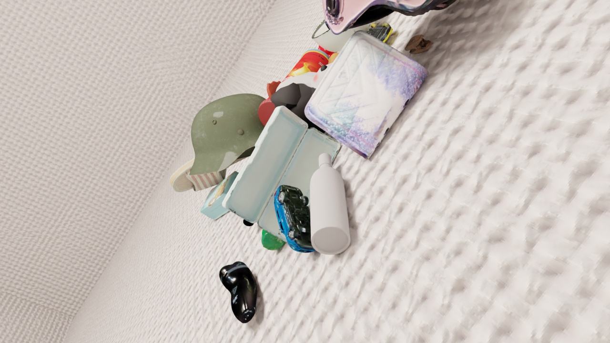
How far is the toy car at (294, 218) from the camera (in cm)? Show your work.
Opposite edges: (289, 185), (297, 251)
True span across the view ≈ 10.2 cm
Span in pixels = √((297 − 289)² + (251 − 185)²) = 66 px
Focal length ≈ 440 px
Depth = focal length × true span / span in pixels = 440 × 10.2 / 66 = 68.0 cm
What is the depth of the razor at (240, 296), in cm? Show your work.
Opposite edges: (228, 264), (250, 320)
True span across the view ≈ 10.0 cm
Span in pixels = √((250 − 228)² + (320 − 264)²) = 60 px
Depth = focal length × true span / span in pixels = 440 × 10.0 / 60 = 73.3 cm
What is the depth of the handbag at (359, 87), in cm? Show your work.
Opposite edges: (394, 48), (332, 137)
True span across the view ≈ 16.6 cm
Span in pixels = √((394 − 332)² + (137 − 48)²) = 108 px
Depth = focal length × true span / span in pixels = 440 × 16.6 / 108 = 67.6 cm
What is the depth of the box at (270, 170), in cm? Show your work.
Opposite edges: (305, 122), (246, 221)
True span across the view ≈ 19.4 cm
Span in pixels = √((305 − 246)² + (221 − 122)²) = 115 px
Depth = focal length × true span / span in pixels = 440 × 19.4 / 115 = 74.2 cm
